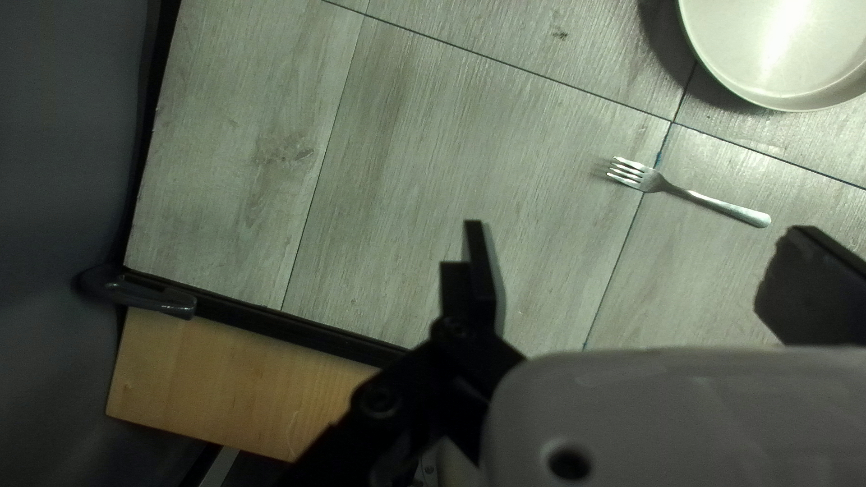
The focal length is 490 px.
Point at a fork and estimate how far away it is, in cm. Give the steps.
Location: (708, 199)
Opposite edges: (610, 166), (766, 227)
Span in pixels = sqrt((766 - 610)**2 + (227 - 166)**2) = 168 px
True span ~ 17.3 cm
Distance from the camera = focal length * true span / span in pixels = 490 * 17.3 / 168 = 50.5 cm
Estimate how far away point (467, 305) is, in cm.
11.4
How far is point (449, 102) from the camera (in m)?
0.454
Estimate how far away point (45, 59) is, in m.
0.344
